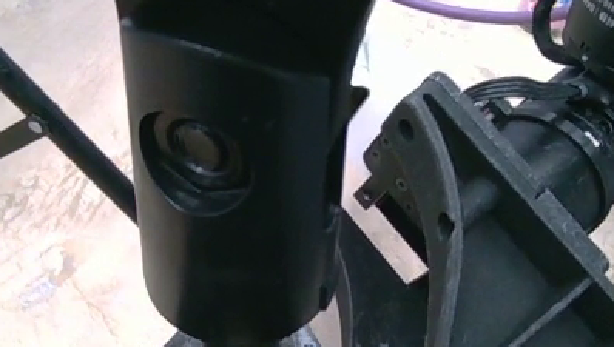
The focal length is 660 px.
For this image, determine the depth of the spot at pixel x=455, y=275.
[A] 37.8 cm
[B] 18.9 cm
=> B
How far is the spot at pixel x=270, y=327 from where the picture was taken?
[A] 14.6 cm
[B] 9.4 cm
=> B
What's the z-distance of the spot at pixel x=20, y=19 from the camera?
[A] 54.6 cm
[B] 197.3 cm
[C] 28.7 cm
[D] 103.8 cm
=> A
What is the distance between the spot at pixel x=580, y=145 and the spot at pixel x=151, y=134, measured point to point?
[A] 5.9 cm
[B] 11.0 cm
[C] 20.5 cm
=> C
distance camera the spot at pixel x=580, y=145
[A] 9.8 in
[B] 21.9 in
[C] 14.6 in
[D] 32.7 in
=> A
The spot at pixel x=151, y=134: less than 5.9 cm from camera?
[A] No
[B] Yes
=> A
